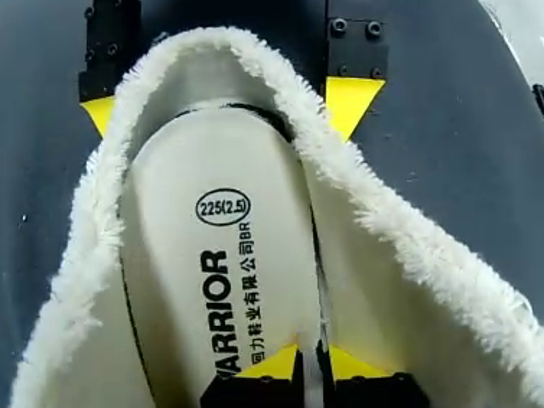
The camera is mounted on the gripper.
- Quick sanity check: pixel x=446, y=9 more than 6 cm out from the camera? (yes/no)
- Yes.
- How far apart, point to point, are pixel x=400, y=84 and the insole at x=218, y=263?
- 12.0 cm.
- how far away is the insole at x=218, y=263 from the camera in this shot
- 9.0 cm.
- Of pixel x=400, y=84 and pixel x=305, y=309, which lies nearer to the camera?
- Pixel x=305, y=309.
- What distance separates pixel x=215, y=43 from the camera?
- 8.5 cm.
